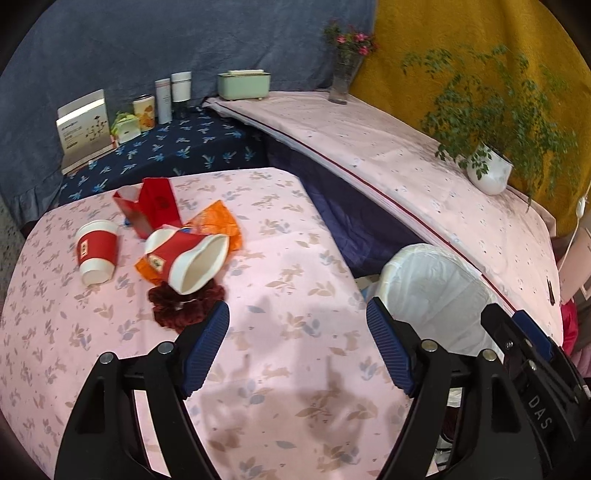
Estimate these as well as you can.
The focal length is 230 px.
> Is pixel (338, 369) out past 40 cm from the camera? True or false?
false
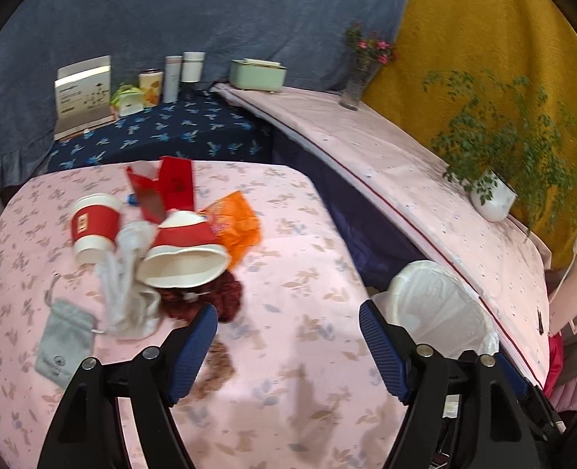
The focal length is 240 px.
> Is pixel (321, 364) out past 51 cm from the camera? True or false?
false
